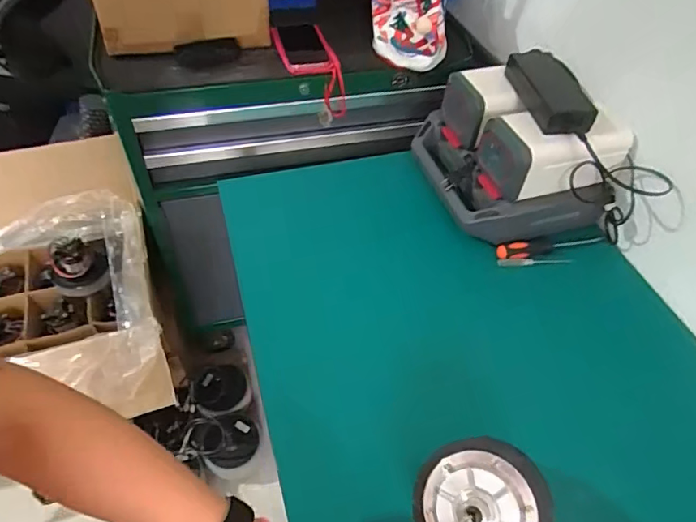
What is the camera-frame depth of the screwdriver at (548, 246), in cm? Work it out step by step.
Opposite edges: (495, 248), (600, 241)
Real size across the view: about 16.7 cm
Apparent size = sqrt((600 - 495)^2 + (248 - 241)^2) = 105 px
Focal length: about 490 px
Distance = focal length * real size / apparent size = 490 * 16.7 / 105 = 77.9 cm
